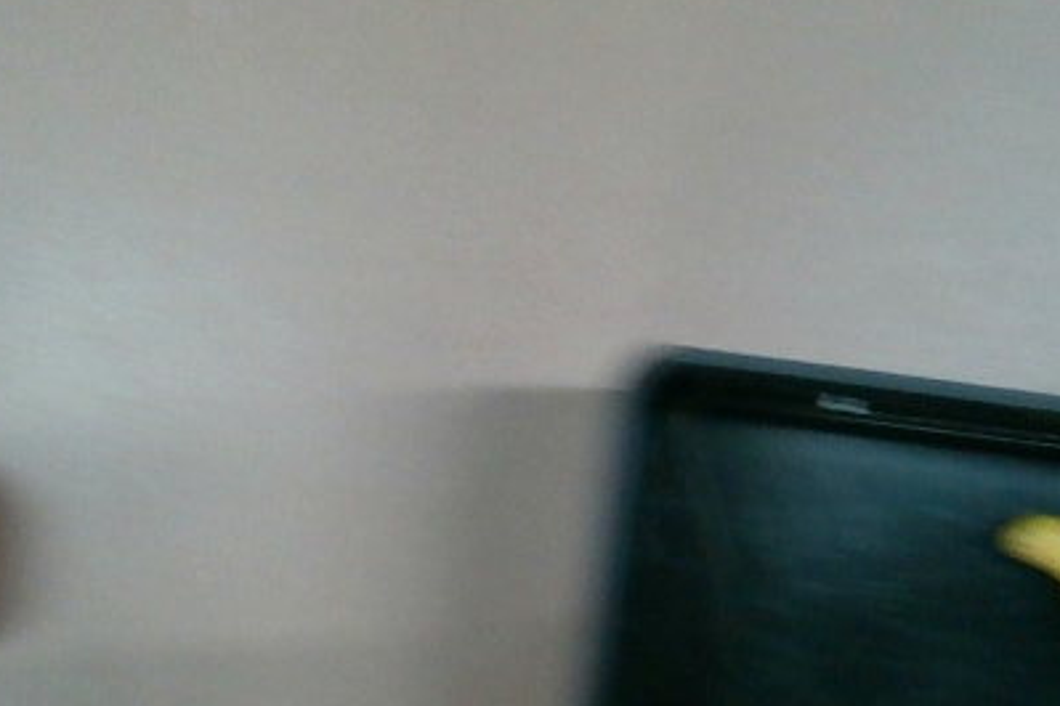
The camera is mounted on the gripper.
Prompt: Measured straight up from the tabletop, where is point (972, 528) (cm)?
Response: roughly 0.0 cm

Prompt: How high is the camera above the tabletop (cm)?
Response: roughly 34.6 cm

